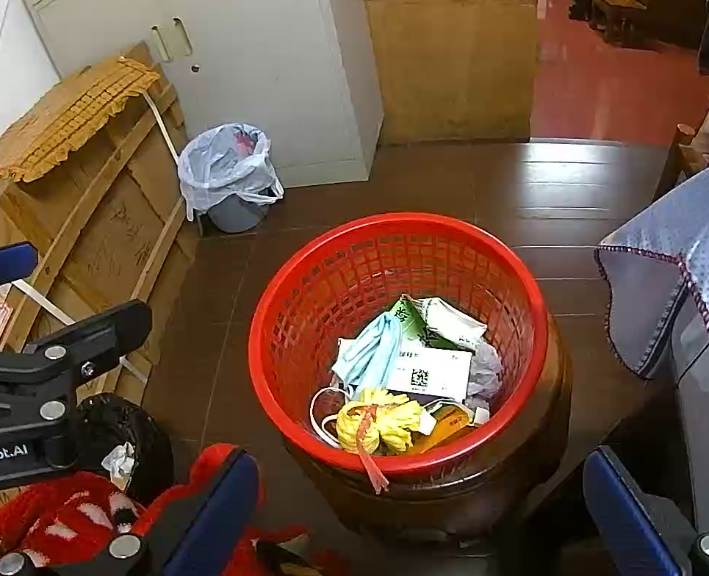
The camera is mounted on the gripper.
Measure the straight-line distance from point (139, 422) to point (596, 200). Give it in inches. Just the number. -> 49.6
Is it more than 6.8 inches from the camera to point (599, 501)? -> No
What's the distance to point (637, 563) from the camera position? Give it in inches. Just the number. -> 2.5
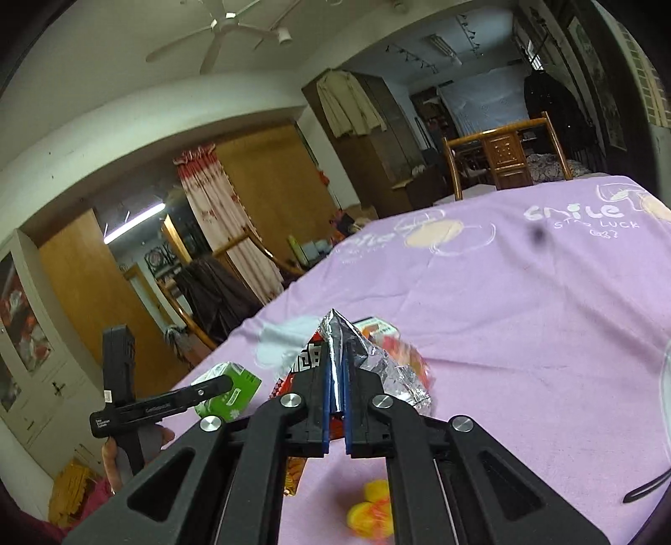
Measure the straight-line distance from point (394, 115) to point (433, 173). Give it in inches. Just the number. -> 34.7
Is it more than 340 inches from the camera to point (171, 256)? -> No
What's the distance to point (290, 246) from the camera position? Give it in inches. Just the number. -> 89.6
